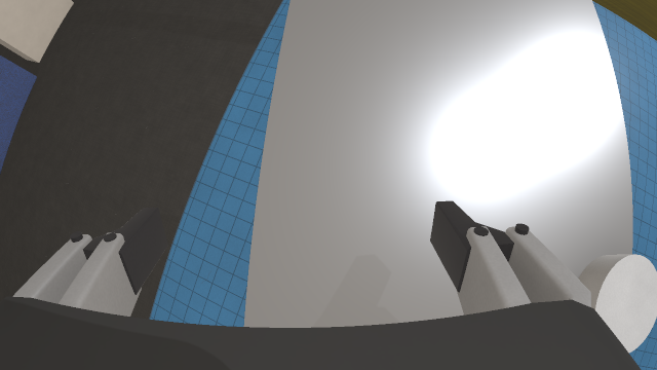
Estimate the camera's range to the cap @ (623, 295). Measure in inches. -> The cap @ (623, 295) appears at a camera distance of 4.1 inches.
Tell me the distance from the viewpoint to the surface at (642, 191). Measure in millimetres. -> Relative to the camera, the surface at (642, 191) sits at a depth of 130 millimetres.
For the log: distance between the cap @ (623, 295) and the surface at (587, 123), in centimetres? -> From the cap @ (623, 295) to the surface at (587, 123) it is 9.3 centimetres.
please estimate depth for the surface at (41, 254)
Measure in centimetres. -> Seen from the camera, the surface at (41, 254) lies at a depth of 98.6 centimetres.
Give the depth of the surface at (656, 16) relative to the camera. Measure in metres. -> The z-distance from the camera to the surface at (656, 16) is 0.322 metres.
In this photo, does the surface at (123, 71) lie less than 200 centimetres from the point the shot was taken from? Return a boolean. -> True
